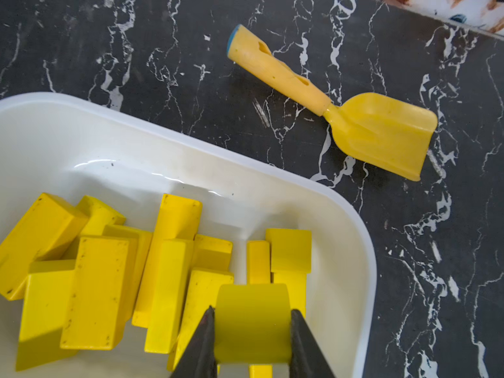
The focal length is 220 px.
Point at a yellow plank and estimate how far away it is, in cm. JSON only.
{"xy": [175, 250], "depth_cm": 13.4}
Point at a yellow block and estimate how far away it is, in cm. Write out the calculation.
Position in the image: (44, 232)
Opposite edges: (12, 229), (49, 259)
Apparent size = √((49 - 12)² + (259 - 229)²) = 48 px
Actual size ≈ 2.9 cm
Depth = focal length × actual size / apparent size = 220 × 2.9 / 48 = 13.3 cm
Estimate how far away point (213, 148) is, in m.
0.127
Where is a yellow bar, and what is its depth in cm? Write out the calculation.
Position in the image: (50, 278)
Opposite edges: (43, 261), (46, 362)
Apparent size = √((46 - 43)² + (362 - 261)²) = 101 px
Actual size ≈ 5.9 cm
Depth = focal length × actual size / apparent size = 220 × 5.9 / 101 = 12.9 cm
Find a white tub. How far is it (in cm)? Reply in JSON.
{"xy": [42, 142], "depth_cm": 13.2}
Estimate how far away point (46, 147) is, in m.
0.137
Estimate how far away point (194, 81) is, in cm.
20.1
